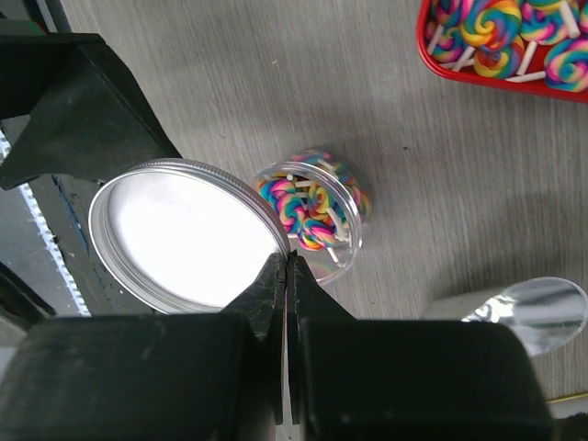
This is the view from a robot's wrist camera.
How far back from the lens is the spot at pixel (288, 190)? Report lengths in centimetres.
~22.9 centimetres
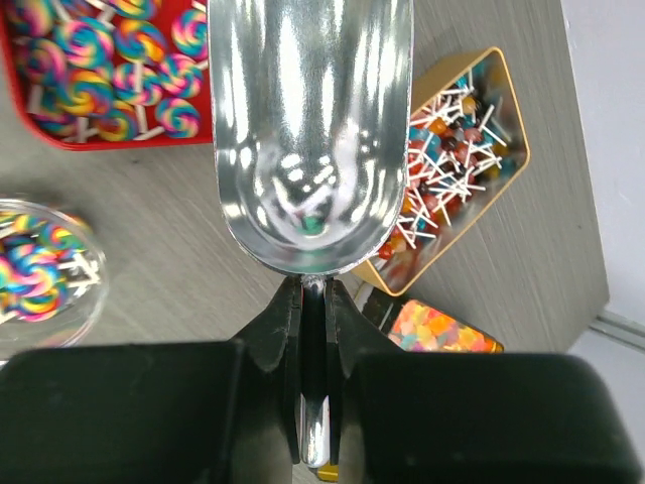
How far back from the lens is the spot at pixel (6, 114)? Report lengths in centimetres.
~21.0 centimetres
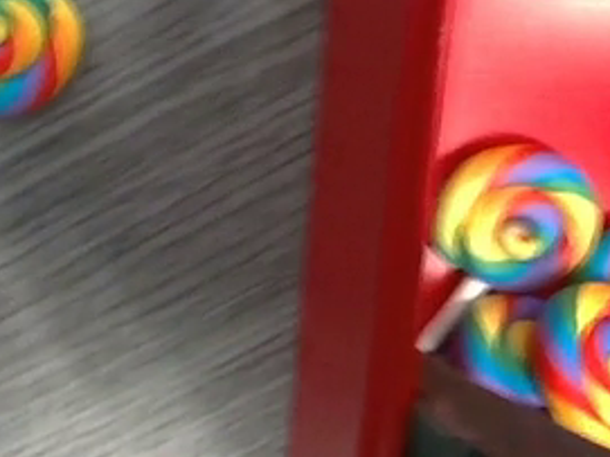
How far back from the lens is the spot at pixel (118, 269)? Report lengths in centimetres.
~15.4 centimetres
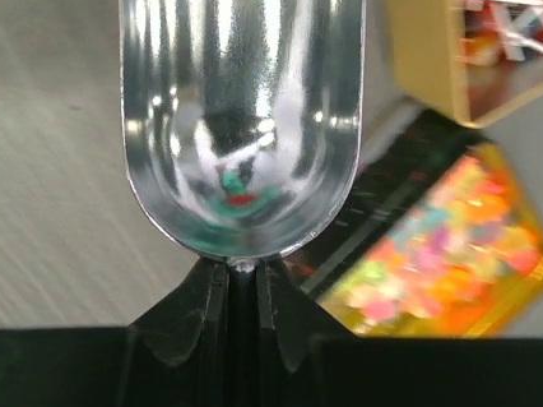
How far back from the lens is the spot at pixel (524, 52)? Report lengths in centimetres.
~25.3 centimetres
